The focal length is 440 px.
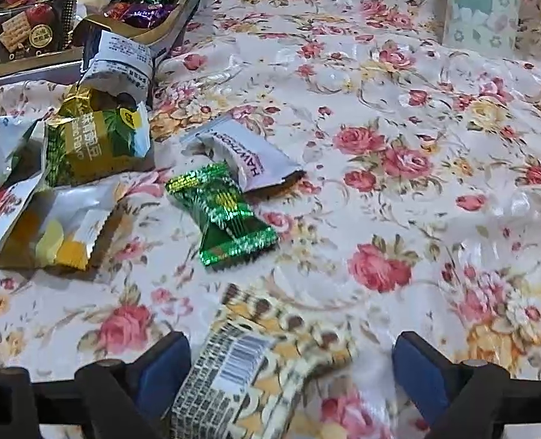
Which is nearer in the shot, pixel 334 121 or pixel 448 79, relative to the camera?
pixel 334 121

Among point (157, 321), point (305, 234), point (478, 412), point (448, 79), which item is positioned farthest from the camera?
point (448, 79)

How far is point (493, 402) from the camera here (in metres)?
0.071

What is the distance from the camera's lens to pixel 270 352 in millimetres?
146

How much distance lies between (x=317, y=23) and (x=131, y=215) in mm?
256

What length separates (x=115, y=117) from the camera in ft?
0.785

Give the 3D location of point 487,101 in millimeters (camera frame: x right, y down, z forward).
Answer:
(146, -81, 271)

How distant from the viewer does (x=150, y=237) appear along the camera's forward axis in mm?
206

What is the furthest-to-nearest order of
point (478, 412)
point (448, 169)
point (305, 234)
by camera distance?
point (448, 169) → point (305, 234) → point (478, 412)

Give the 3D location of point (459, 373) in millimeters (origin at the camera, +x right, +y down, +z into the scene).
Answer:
(42, 35, 91)

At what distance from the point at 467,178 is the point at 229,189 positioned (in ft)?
0.411

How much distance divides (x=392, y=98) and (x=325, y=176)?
0.089m

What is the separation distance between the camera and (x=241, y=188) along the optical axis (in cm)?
21.4

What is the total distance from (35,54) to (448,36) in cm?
34.0

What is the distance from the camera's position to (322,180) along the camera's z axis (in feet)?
0.748

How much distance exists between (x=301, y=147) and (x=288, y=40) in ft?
0.400

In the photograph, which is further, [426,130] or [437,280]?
[426,130]

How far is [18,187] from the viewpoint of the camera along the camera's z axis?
0.195 meters

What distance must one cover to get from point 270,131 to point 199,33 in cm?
16.0

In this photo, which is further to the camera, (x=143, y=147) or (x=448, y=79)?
(x=448, y=79)

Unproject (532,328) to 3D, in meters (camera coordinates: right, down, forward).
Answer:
(0.109, 0.045, 0.161)

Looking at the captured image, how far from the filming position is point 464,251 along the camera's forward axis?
189 mm

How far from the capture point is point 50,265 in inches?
7.73
